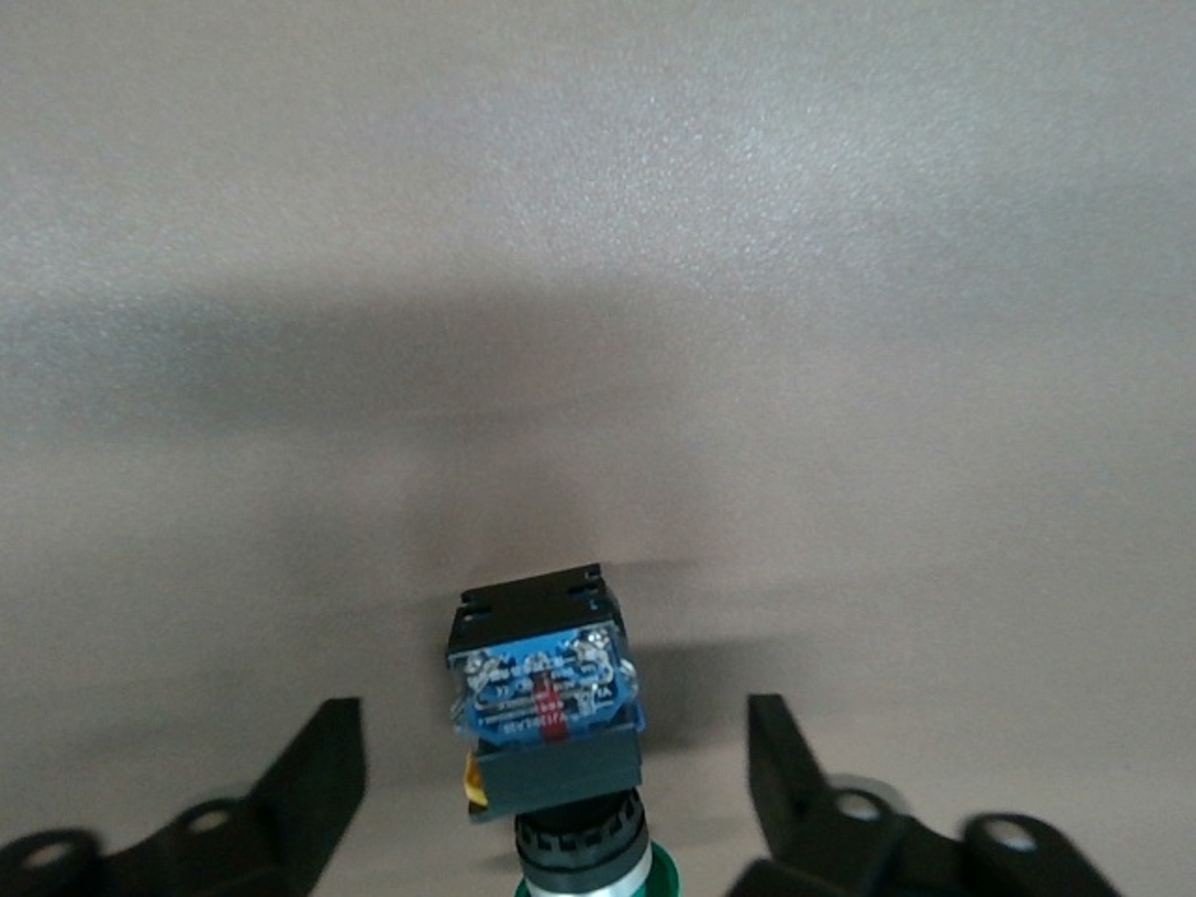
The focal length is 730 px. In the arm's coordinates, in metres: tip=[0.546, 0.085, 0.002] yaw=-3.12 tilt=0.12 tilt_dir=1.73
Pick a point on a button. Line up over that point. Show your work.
Button: at (546, 701)
Going straight down, the gripper lands at: (555, 714)
Error right in the image: about 0.000 m
Error up in the image: about 0.019 m
Image right, in the arm's axes = (cos(yaw), sin(yaw)) = (cos(-3.12), sin(-3.12)) = (-1.000, -0.022)
Image up, in the arm's axes = (-sin(yaw), cos(yaw)) = (0.022, -1.000)
Move = error right * image right + error up * image up = 0.000 * (-1.000, -0.022) + 0.019 * (0.022, -1.000) = (0.000, -0.019) m
Target = tip + move = (0.546, 0.085) + (0.000, -0.019) = (0.546, 0.066) m
Distance to move = sqrt(0.000^2 + (-0.019)^2) = 0.019 m
Already lined up (within 0.02 m)? 0.019 < 0.02, so yes
